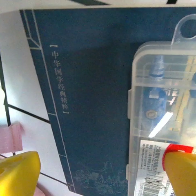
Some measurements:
The estimated distance from pixel (133, 163) to the book at (92, 94) is 50 millimeters.
In the depth comparison of the book at (92, 94) and pixel (19, 185), the closer one is pixel (19, 185).
A straight line from pixel (170, 16) to pixel (19, 185) would be 101 millimeters long.
The z-distance from the camera to pixel (97, 99) is 101 millimeters.
From where the picture was taken, pixel (133, 163) is about 99 millimeters away.
In this image, the depth of pixel (170, 16) is roughly 69 millimeters.
The actual distance between pixel (92, 171) and pixel (152, 111) is close to 100 millimeters.
